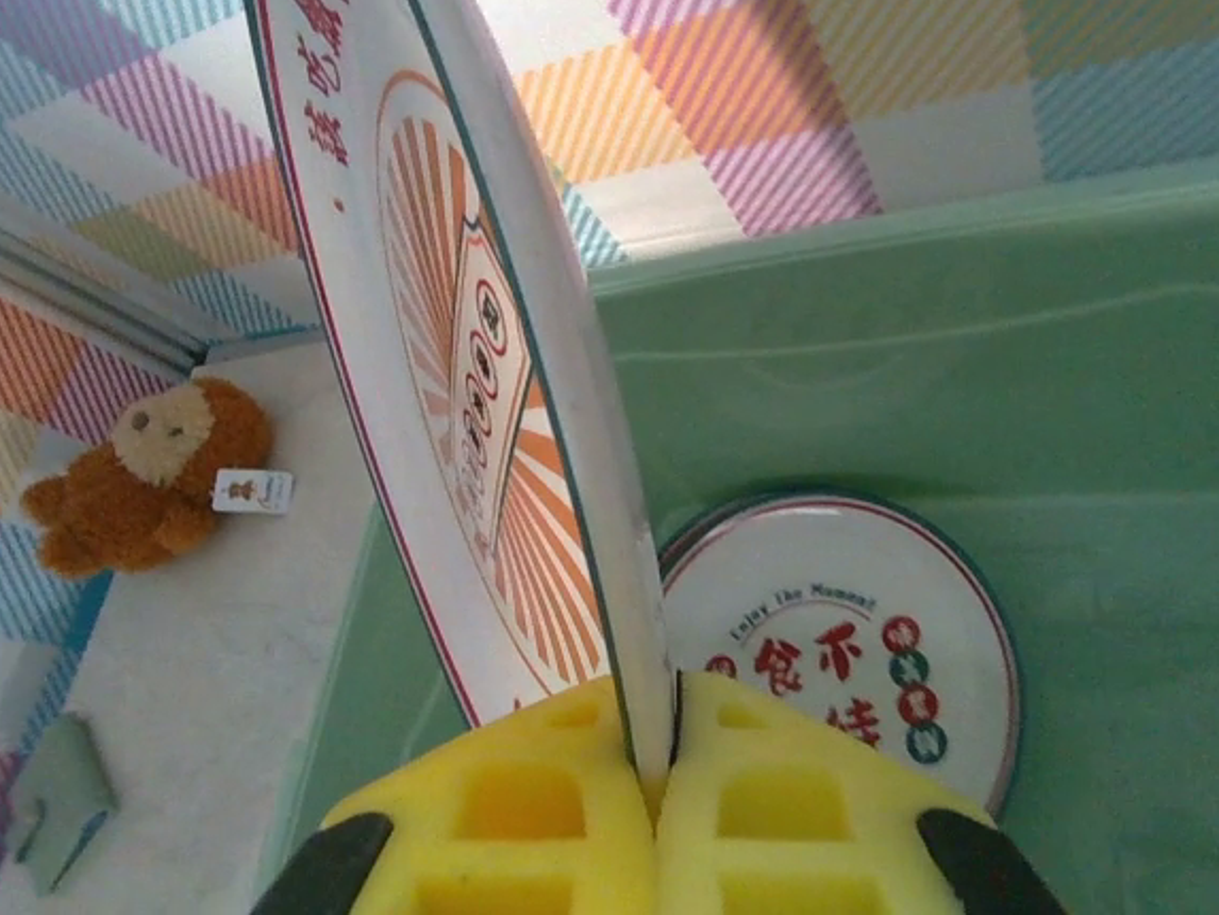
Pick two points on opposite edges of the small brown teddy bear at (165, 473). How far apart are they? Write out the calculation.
Physical size ≈ 19.0 cm
Endpoints: (51, 567), (254, 402)
Size in the image = √((254 − 51)² + (567 − 402)²) = 262 px
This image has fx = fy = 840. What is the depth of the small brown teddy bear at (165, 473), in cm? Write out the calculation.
Depth = focal length × physical size ÷ size in the image = 840 × 19.0 ÷ 262 = 60.9 cm
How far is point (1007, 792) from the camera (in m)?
0.31
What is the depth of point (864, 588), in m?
0.38
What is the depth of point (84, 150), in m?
0.57
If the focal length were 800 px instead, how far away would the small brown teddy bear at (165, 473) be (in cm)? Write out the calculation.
Depth = focal length × physical size ÷ size in the image = 800 × 19.0 ÷ 262 = 58.0 cm
